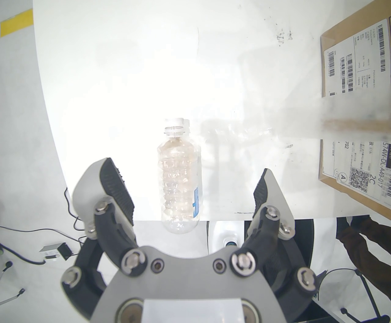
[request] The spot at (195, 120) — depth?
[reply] 24cm
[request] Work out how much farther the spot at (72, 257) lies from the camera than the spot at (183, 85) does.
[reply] 92cm
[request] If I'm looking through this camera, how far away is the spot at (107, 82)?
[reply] 24cm
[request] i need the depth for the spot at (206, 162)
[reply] 26cm
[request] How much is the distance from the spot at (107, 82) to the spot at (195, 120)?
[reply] 16cm
